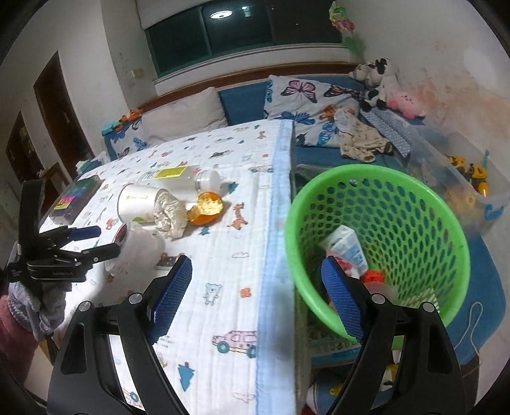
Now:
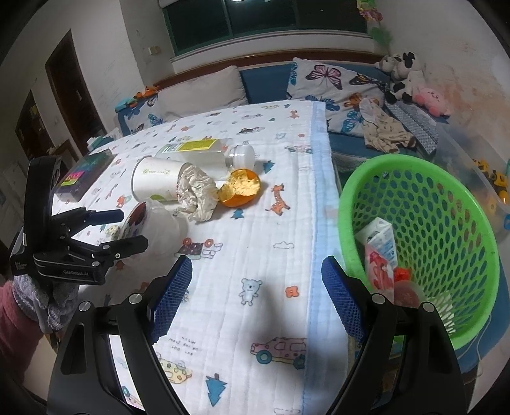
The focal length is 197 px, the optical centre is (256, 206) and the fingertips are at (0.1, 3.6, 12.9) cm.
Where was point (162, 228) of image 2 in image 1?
[142, 246]
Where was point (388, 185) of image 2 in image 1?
[346, 194]
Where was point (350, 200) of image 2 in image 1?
[296, 212]
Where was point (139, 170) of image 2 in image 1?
[123, 196]
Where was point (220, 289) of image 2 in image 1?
[188, 293]
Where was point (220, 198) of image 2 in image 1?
[189, 217]
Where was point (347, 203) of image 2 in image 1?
[294, 214]
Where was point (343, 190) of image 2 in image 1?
[293, 203]
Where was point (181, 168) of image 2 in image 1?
[157, 193]
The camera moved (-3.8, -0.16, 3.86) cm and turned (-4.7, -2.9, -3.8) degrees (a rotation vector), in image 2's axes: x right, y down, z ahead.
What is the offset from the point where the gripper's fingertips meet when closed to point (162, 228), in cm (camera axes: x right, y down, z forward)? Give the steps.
Match in image 1: (142, 246)
Lens distortion: too large to triangulate
Depth by eye ≈ 20.2 cm
Right of the camera ≈ -10.6 cm
Down from the camera ≈ 2.6 cm
Offset = (right, down, depth) − fingertips = (-10.6, 2.6, 20.2) − (0.1, 3.6, 12.9) = (-10.7, -1.0, 7.3) cm
Is that point where the fingertips would close? no
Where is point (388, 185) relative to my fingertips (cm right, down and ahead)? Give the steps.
Match in image 1: (346, 194)
Lens distortion: too large to triangulate
Depth by eye ≈ 25.4 cm
Right of the camera ≈ 20.4 cm
Down from the camera ≈ -3.1 cm
Offset = (right, down, depth) − fingertips = (20.4, -3.1, 25.4) − (0.1, 3.6, 12.9) = (20.3, -6.7, 12.5) cm
Is that point where the fingertips would close? no
